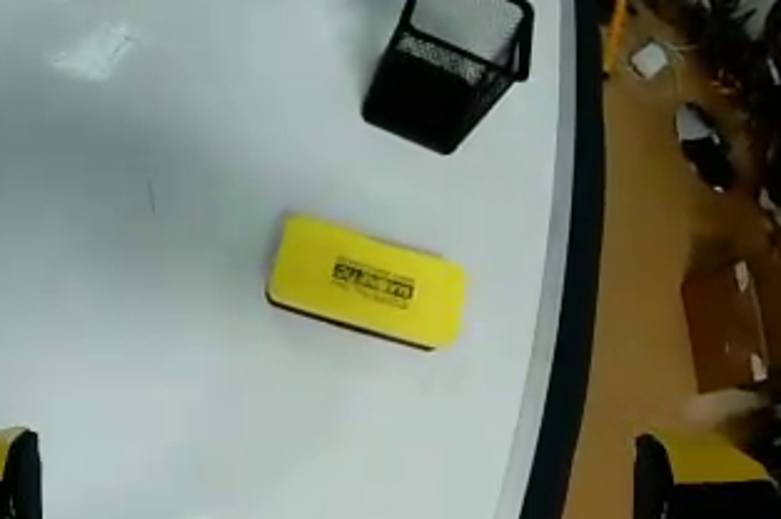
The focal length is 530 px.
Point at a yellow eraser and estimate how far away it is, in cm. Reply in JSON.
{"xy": [350, 278], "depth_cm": 28.4}
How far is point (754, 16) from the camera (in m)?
1.998
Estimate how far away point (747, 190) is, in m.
1.643
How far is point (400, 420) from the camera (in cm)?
28.4
